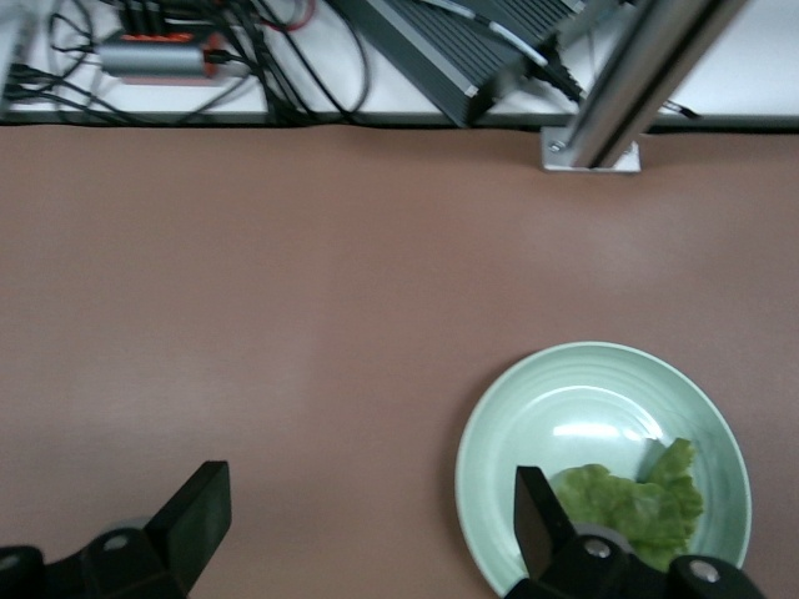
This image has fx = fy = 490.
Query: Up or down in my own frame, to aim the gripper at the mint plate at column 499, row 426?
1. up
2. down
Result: 2. down
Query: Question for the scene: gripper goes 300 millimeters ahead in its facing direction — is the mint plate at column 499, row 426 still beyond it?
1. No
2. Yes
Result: 1. No
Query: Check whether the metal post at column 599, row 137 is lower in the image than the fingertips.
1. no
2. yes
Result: 1. no
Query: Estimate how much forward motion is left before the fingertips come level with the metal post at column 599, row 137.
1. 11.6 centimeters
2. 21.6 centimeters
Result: 2. 21.6 centimeters
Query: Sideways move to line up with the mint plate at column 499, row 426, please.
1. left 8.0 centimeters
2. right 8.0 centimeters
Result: 2. right 8.0 centimeters
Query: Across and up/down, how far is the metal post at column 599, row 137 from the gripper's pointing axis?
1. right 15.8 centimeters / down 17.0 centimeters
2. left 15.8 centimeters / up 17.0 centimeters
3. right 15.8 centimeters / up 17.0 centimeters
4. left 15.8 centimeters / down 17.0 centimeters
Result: 3. right 15.8 centimeters / up 17.0 centimeters
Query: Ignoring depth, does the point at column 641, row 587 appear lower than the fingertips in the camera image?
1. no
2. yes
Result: 2. yes
